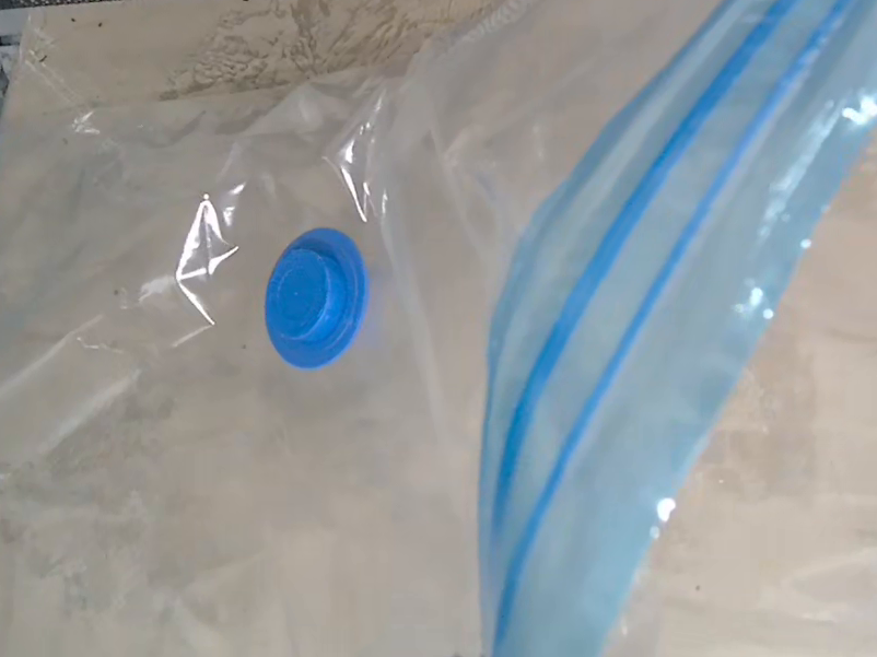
<question>How wide does the hand have to open to take the round blue valve cap? (Unit: cm) Number only.</question>
<answer>4.7</answer>
<question>Depth of the round blue valve cap from the viewer? (Unit: cm) Number only.</question>
<answer>34.3</answer>
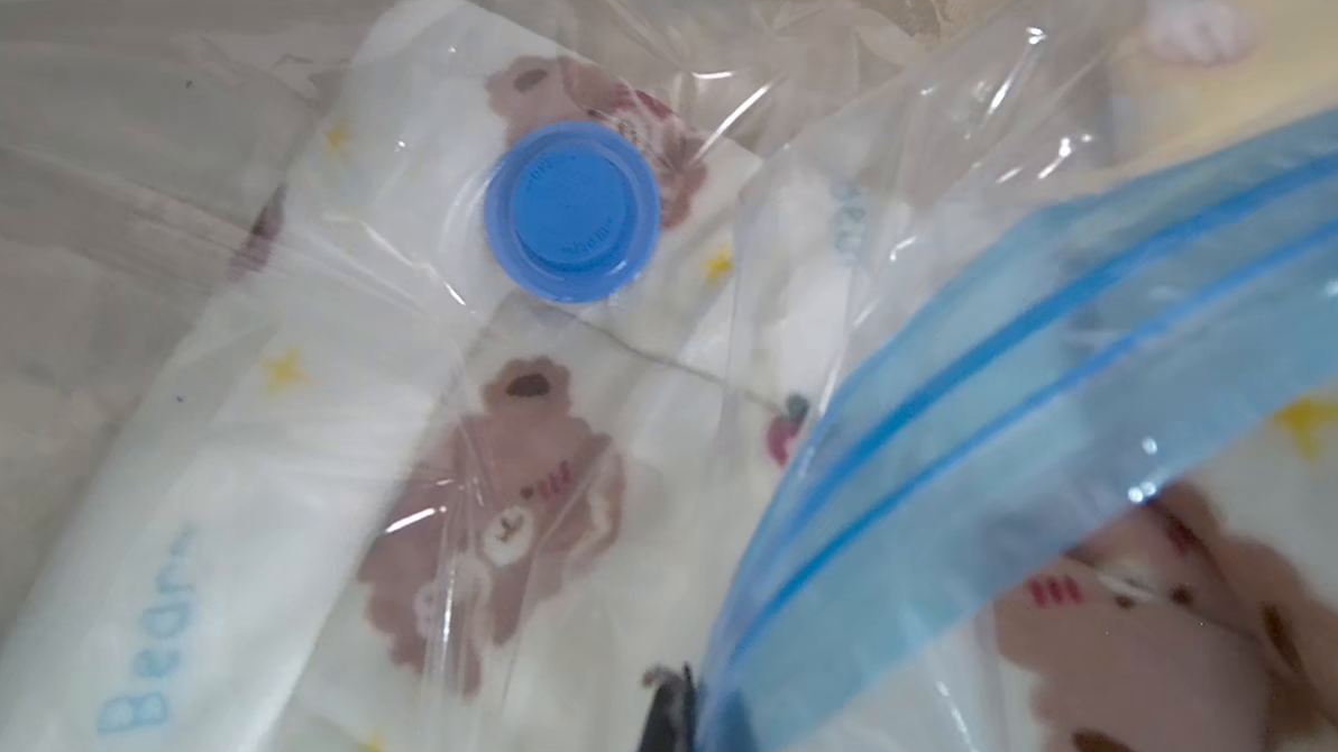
<question>Depth of the round blue valve cap from the viewer? (Unit: cm) Number only.</question>
<answer>23.2</answer>
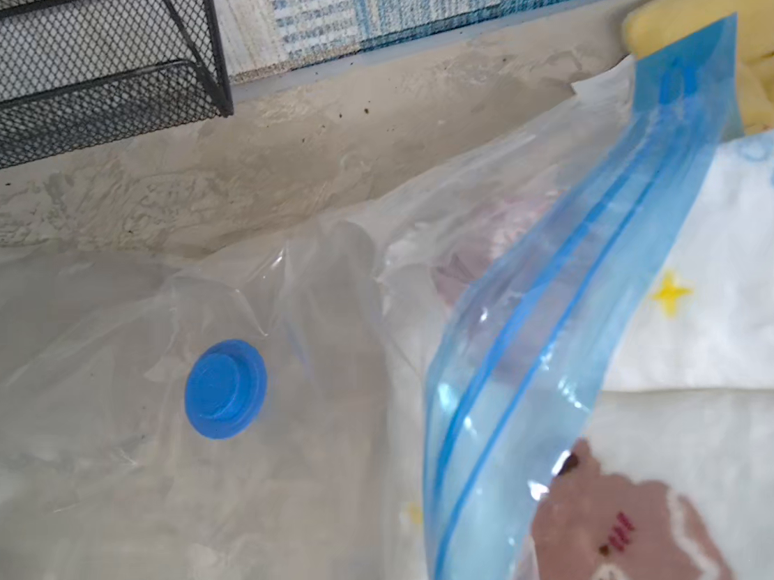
<question>Depth of the round blue valve cap from the viewer? (Unit: cm) Number only.</question>
<answer>30.1</answer>
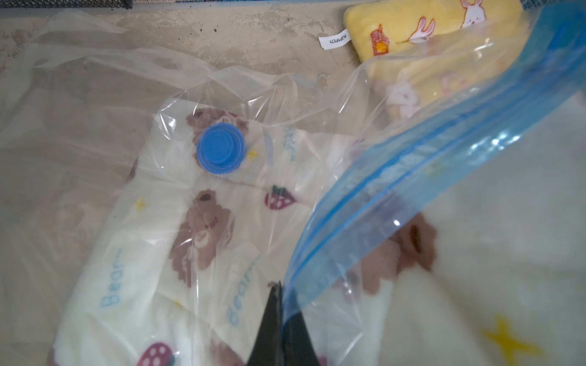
<question>Depth of the round blue valve cap from the viewer? (Unit: cm) Number only.</question>
<answer>22.6</answer>
